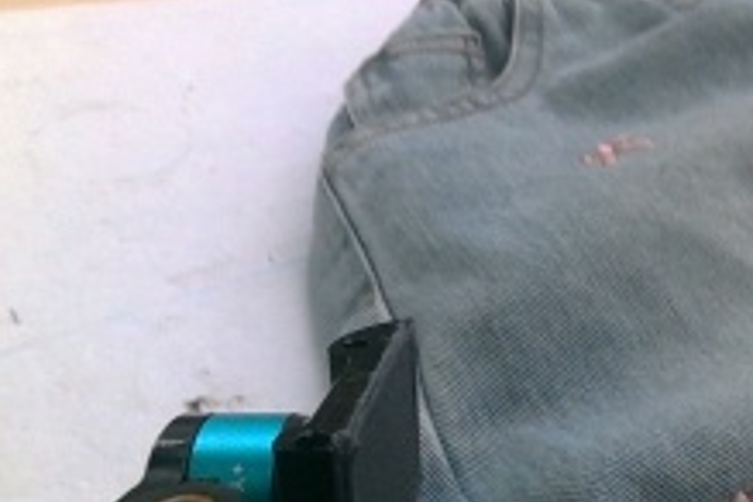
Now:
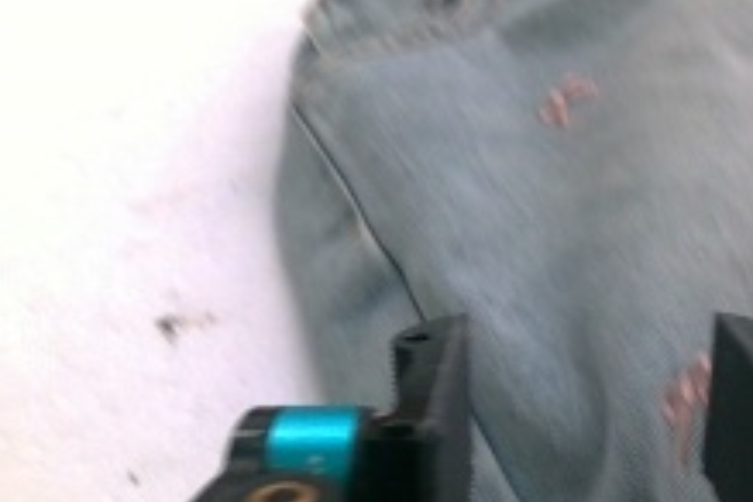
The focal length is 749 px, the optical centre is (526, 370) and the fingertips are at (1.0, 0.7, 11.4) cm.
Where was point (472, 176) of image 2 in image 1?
[503, 230]
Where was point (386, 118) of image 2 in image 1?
[412, 191]
